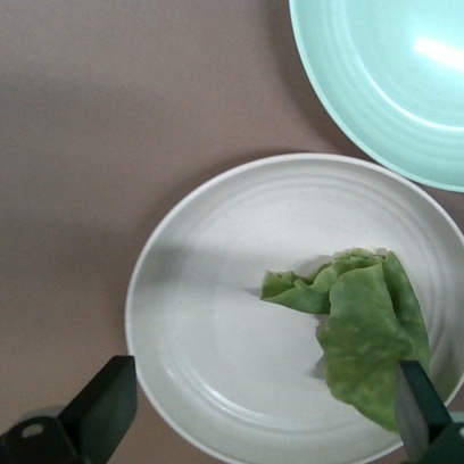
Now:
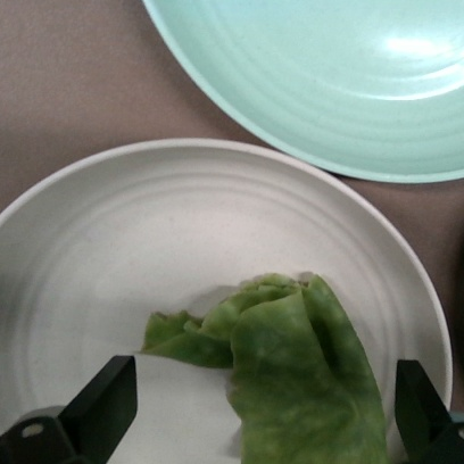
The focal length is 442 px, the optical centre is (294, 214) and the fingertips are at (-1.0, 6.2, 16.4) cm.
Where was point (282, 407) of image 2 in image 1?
[358, 343]
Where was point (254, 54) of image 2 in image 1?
[362, 90]
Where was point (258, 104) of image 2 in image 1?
[363, 128]
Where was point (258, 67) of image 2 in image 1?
[364, 101]
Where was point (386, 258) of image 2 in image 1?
[441, 242]
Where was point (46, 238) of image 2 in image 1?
[199, 216]
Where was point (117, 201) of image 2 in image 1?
[253, 191]
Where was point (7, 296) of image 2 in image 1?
[169, 256]
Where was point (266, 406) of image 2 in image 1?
[347, 342]
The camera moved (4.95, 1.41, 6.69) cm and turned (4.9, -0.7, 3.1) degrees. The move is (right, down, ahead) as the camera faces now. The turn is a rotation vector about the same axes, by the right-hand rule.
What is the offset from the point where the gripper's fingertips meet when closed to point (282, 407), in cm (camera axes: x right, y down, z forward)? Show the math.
In image 1: (358, 343)
Lens distortion: small
Without the rotation = (358, 343) rotated by (-4.9, 0.7, -3.1) degrees = (374, 381)
Shift in x = 374 - 282 = 92 px
Pixels from centre = 374 - 294 = 80 px
Depth = (focal length × move right - pixels from centre × move ahead) / shift = (442 × 4.95 - 80 × 6.69) / 92 = (2187.9 - 535.2) / 92 = 1652.7 / 92 = 18.0 cm
Right of the camera = (x - centre x) × depth / focal length = (282 - 294) × 18.0 / 442 = -0.5 cm
Down from the camera = (y - centre y) × depth / focal length = (407 - 214) × 18.0 / 442 = 7.9 cm
Offset = (right, down, depth) - fingertips = (-0.5, 7.9, 18.0) - (-1.0, 6.2, 16.4) = (0.5, 1.7, 1.6) cm
Between the fingers? no
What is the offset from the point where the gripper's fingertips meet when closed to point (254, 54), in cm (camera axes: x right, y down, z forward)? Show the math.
In image 1: (362, 90)
Lens distortion: small
Without the rotation = (362, 90) rotated by (-4.9, 0.7, -3.1) degrees = (360, 126)
Shift in x = 360 - 254 = 106 px
Pixels from centre = 360 - 294 = 66 px
Depth = (focal length × move right - pixels from centre × move ahead) / shift = (442 × 4.95 - 66 × 6.69) / 106 = (2187.9 - 441.54) / 106 = 1746.36 / 106 = 16.5 cm
Right of the camera = (x - centre x) × depth / focal length = (254 - 294) × 16.5 / 442 = -1.5 cm
Down from the camera = (y - centre y) × depth / focal length = (54 - 214) × 16.5 / 442 = -6.0 cm
Offset = (right, down, depth) - fingertips = (-1.5, -6.0, 16.5) - (-1.0, 6.2, 16.4) = (-0.5, -12.2, 0.1) cm
Between the fingers? no
